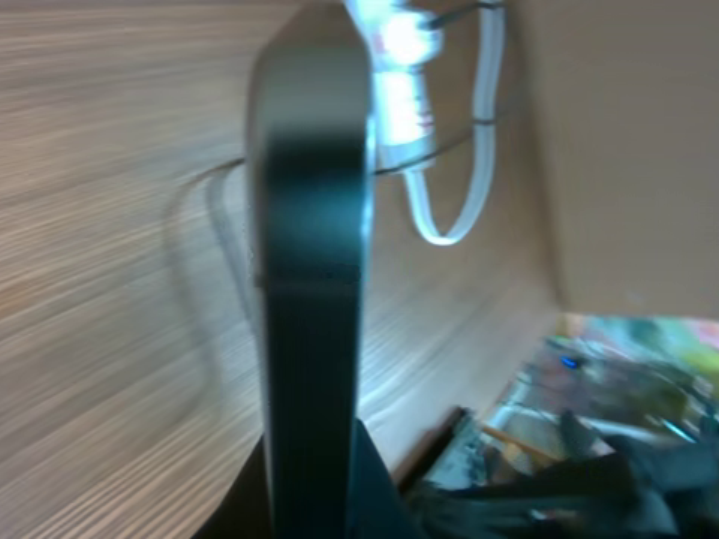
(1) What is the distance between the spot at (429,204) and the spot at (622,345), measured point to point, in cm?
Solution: 202.6 cm
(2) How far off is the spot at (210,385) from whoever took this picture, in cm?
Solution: 35.9 cm
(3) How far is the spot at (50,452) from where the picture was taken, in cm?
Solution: 27.5 cm
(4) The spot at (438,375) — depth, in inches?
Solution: 23.5 in
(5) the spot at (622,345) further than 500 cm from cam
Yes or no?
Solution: no
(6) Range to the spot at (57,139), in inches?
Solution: 10.9 in
